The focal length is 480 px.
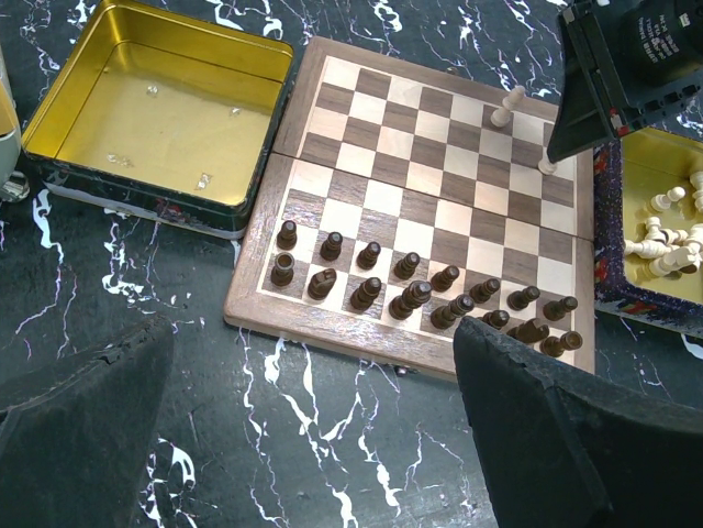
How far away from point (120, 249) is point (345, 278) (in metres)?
0.178

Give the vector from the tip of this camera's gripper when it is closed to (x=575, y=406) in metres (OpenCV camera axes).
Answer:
(0.050, 0.005, -0.066)

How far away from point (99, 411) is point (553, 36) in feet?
2.013

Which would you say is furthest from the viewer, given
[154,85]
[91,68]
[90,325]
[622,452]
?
[154,85]

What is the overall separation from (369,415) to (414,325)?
2.96 inches

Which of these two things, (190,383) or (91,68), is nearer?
(190,383)

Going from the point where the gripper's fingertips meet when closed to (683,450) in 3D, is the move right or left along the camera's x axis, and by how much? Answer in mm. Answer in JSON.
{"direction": "right", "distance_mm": 52}

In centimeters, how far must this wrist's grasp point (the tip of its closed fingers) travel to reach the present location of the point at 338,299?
20.9

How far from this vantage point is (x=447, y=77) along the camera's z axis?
465 mm

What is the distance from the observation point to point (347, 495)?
0.331 meters

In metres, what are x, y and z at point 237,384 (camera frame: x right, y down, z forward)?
(-0.084, 0.088, 0.342)

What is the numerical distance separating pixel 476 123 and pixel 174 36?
0.287 meters

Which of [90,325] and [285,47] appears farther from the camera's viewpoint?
[285,47]

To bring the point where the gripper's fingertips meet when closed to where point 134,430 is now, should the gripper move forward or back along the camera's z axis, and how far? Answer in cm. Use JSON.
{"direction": "back", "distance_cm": 3.5}

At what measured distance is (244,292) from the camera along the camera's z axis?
1.130 feet

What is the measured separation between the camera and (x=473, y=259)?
0.394 m

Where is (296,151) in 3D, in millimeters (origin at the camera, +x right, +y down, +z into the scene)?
(-47, -94, 397)

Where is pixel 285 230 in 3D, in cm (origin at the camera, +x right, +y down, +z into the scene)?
(-4.9, -2.5, 34.7)

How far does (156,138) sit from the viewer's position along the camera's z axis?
15.78 inches

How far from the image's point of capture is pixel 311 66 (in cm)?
43.6

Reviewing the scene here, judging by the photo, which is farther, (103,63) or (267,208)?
(103,63)

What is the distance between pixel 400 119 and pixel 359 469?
29.5 cm

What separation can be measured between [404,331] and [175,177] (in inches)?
8.92

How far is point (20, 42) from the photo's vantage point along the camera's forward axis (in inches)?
16.22

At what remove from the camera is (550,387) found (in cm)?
9.1

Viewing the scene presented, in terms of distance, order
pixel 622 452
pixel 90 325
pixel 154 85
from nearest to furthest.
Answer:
pixel 622 452 → pixel 90 325 → pixel 154 85

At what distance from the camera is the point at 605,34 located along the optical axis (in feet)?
1.088
